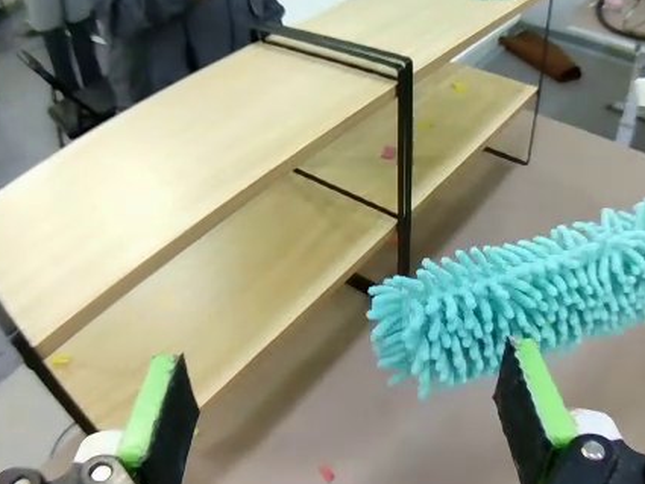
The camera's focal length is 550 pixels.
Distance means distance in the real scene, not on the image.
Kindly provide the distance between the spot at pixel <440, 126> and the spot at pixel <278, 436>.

0.479 m

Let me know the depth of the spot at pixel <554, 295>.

0.383 m

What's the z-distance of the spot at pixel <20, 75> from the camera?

3.580 m

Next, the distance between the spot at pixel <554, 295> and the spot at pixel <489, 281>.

0.051 m

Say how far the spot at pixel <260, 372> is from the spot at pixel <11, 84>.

3.776 m

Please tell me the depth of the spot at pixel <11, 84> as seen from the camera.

3.465 m

